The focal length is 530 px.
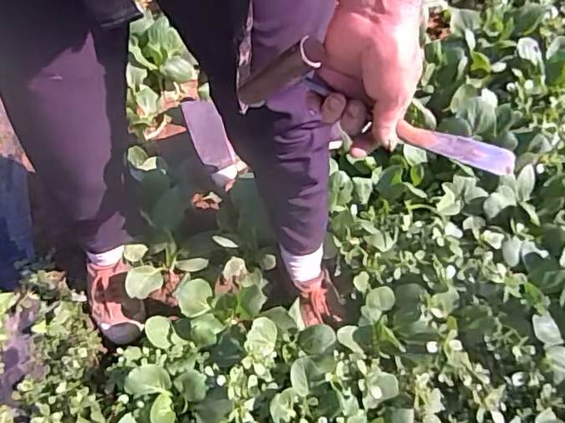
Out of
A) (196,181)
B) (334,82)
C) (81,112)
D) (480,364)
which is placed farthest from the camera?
(196,181)

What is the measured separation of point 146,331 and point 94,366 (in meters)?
0.115

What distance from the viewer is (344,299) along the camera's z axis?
98.5 centimetres

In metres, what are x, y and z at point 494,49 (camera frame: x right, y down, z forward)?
(0.445, -0.341, 1.194)

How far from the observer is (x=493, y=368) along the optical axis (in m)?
0.873

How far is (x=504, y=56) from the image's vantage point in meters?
1.178

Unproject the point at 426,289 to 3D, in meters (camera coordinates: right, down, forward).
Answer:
(0.240, 0.133, 0.916)

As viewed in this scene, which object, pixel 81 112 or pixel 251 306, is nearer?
pixel 81 112

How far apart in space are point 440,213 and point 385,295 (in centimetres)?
18.9

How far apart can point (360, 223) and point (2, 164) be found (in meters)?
0.793

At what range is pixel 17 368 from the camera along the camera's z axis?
0.935m

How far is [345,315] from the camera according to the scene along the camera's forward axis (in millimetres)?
978

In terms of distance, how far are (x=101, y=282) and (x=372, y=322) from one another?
1.599 feet

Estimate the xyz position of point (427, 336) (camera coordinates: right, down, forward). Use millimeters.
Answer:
(233, 203, 877)

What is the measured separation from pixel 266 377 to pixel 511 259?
455 millimetres

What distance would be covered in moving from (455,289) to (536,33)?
63.0 cm

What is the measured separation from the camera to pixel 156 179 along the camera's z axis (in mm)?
985

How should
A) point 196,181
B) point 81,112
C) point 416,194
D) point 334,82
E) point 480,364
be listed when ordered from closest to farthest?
point 334,82, point 81,112, point 480,364, point 416,194, point 196,181

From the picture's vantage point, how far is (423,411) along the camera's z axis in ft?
2.762

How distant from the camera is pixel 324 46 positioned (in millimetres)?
432

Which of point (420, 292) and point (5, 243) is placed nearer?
point (420, 292)

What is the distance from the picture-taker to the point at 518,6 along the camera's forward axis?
128.0 centimetres
